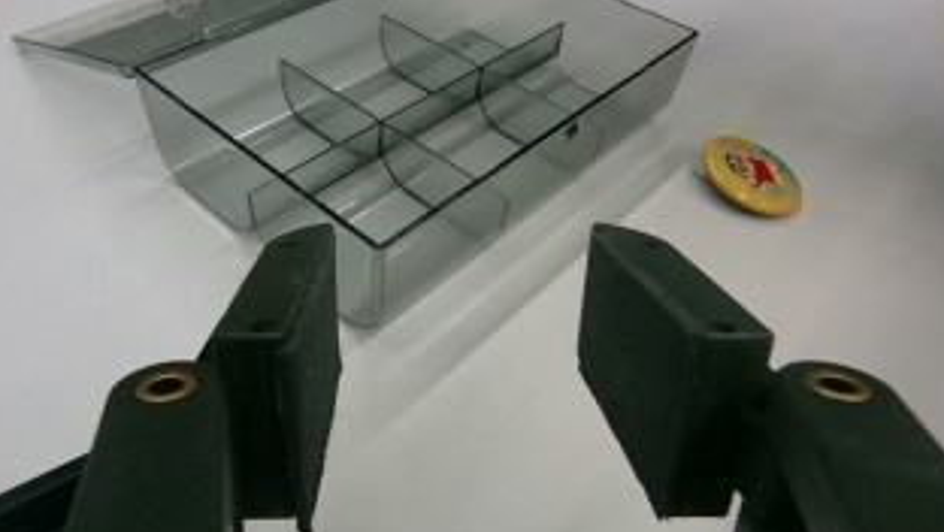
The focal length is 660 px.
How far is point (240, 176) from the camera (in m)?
0.21
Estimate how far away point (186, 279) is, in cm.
22.5
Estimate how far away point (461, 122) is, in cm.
28.0
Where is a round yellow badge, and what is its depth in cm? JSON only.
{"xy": [751, 176], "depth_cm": 26.3}
